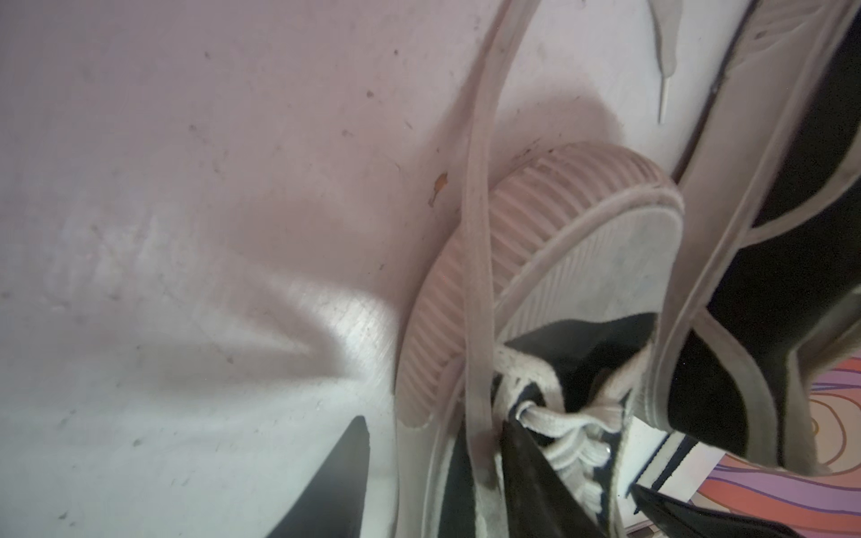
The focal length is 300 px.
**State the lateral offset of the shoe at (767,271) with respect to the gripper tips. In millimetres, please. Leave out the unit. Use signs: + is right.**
+127

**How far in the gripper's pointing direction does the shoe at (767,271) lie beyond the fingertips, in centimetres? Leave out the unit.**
3.8

